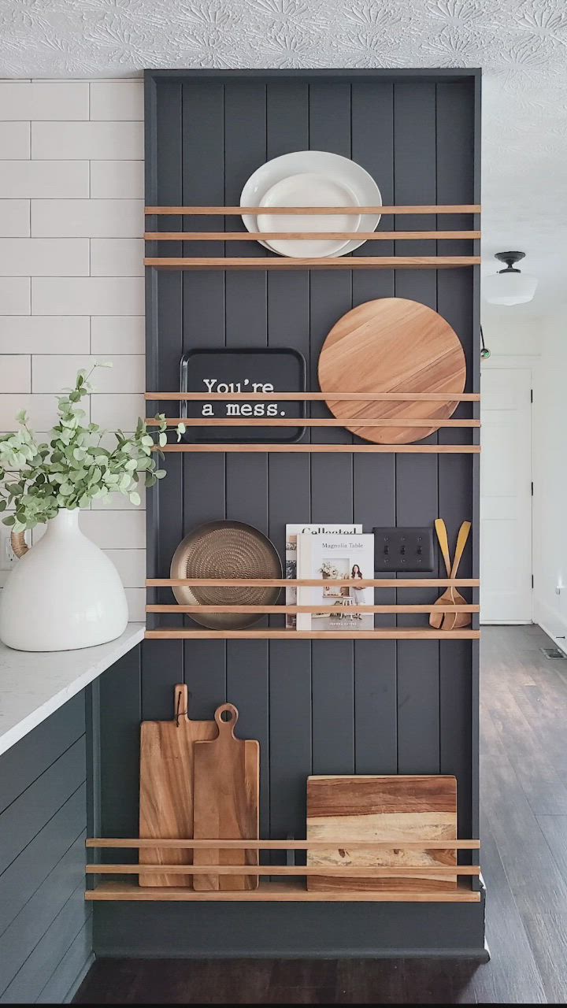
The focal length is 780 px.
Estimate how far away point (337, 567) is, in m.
2.119
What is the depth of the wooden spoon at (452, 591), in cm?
212.5
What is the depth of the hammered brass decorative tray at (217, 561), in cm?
213.5
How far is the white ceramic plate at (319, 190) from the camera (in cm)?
209.4
